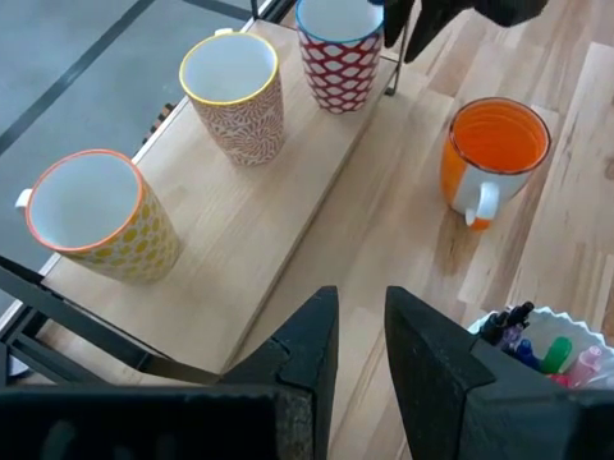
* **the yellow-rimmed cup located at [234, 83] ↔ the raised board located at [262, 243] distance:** 15.4cm
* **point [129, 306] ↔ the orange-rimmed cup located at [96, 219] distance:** 9.2cm
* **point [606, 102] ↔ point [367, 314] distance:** 40.3cm
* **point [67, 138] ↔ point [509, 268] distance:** 177.2cm
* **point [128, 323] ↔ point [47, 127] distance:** 169.8cm
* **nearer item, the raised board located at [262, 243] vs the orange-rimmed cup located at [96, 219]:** the orange-rimmed cup
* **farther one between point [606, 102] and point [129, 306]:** point [606, 102]
